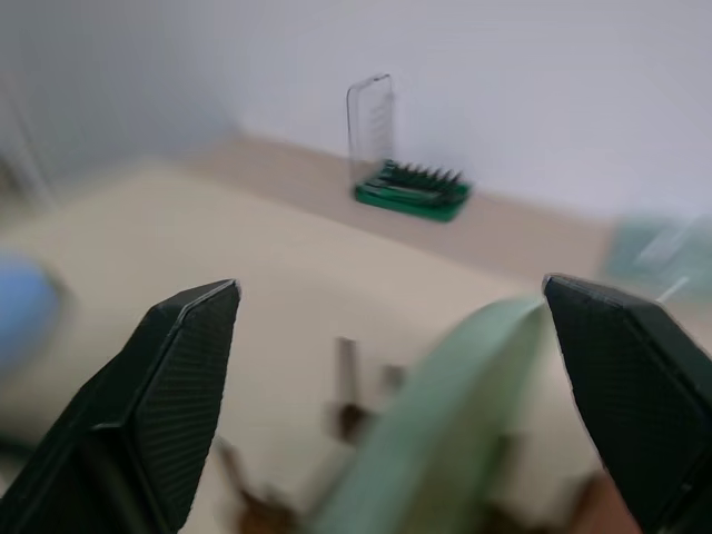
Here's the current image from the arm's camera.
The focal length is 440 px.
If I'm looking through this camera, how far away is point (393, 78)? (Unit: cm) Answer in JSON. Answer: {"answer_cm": 65.4}
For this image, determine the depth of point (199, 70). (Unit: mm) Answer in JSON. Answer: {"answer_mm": 856}
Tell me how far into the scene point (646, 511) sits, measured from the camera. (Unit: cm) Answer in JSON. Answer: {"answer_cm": 6.7}
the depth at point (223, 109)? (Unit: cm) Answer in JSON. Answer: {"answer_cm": 86.8}
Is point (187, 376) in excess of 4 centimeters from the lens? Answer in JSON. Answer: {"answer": true}
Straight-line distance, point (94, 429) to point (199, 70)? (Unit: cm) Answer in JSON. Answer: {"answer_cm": 93.3}
